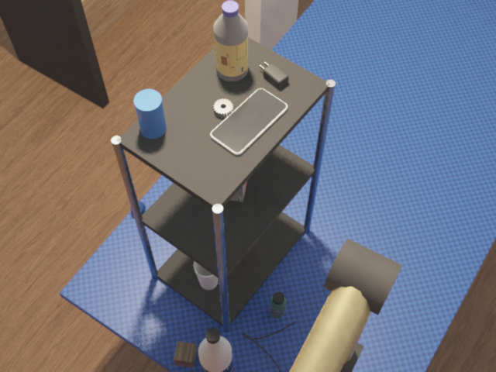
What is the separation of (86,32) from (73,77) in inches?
13.99

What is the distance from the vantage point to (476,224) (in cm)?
188.7

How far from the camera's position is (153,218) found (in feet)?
4.995

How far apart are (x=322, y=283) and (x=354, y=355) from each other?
36.1 centimetres

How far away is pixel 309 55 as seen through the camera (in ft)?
7.294

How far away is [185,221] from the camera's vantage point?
59.82 inches

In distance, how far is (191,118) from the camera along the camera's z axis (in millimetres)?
1287

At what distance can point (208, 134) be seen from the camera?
1267mm

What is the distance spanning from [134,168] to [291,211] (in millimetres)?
1037

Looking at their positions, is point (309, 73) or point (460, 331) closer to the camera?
point (309, 73)

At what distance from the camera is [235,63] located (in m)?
1.293

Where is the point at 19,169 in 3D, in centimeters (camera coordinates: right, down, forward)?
(-94.5, -6.9, 273.9)

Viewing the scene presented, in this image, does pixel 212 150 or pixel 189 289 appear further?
pixel 189 289

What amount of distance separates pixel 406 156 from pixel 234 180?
946mm

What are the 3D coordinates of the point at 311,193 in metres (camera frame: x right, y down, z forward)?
(0.161, 0.019, 1.686)

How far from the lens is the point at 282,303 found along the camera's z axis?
167.4cm

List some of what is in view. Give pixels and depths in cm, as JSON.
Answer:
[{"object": "bottle", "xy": [231, 43], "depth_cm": 124.4}, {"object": "cylinder", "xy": [150, 113], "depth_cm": 119.6}]

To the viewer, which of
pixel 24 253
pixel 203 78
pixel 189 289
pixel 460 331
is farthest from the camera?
pixel 24 253
